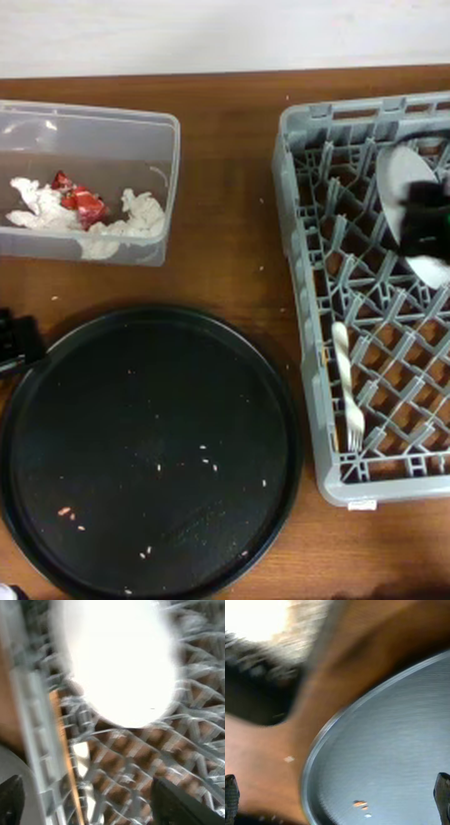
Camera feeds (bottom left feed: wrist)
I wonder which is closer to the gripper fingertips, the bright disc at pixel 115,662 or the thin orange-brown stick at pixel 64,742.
bright disc
